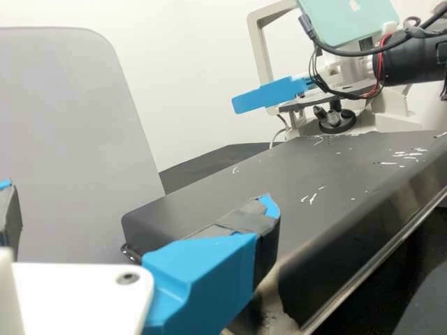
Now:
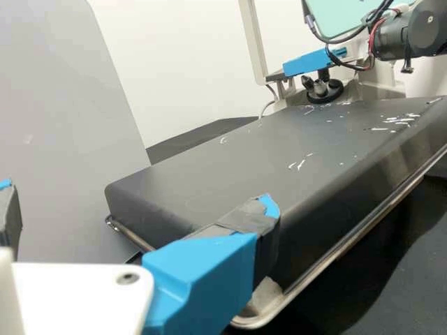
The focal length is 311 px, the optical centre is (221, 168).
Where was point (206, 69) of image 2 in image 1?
[216, 97]
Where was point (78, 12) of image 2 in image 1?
[101, 52]
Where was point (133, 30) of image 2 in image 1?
[147, 61]
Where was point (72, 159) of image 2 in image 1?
[91, 188]
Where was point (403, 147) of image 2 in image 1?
[412, 182]
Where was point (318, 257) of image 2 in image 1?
[333, 293]
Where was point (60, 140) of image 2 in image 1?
[80, 171]
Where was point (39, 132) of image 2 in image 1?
[61, 163]
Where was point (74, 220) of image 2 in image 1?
[90, 248]
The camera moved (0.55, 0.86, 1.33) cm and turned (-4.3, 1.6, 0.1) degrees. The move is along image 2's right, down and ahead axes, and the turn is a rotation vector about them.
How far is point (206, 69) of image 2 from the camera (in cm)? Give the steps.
Match in image 1: (216, 97)
Lens distortion: small
With the camera's turn undone = (216, 97) rotated by (4.3, -1.6, -0.1) degrees = (207, 72)
Disparity in y = 72 - 69 = 3 px, too small to triangulate
Estimated depth ~ 147.3 cm
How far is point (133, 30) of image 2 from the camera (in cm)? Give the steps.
Match in image 1: (147, 61)
Lens distortion: small
With the camera's turn undone = (147, 61) rotated by (4.3, -1.6, -0.1) degrees = (135, 33)
Disparity in y = 33 - 30 = 3 px, too small to triangulate
Estimated depth ~ 128.6 cm
